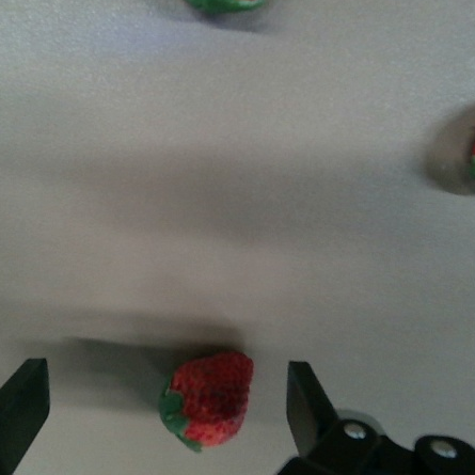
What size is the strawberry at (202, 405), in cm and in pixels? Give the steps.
Actual size ≈ 3.4 cm
Edge pixels: (195, 451), (211, 357)
Size in pixels = √((211 - 195)² + (451 - 357)²) = 95 px
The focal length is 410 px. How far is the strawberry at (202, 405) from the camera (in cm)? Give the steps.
Distance from the camera = focal length · actual size / size in pixels = 410 · 3.4 / 95 = 14.7 cm
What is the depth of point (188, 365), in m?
0.157
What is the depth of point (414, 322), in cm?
16.3
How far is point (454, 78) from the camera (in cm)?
13.8
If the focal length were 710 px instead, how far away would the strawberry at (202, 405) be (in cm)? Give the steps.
Distance from the camera = focal length · actual size / size in pixels = 710 · 3.4 / 95 = 25.4 cm
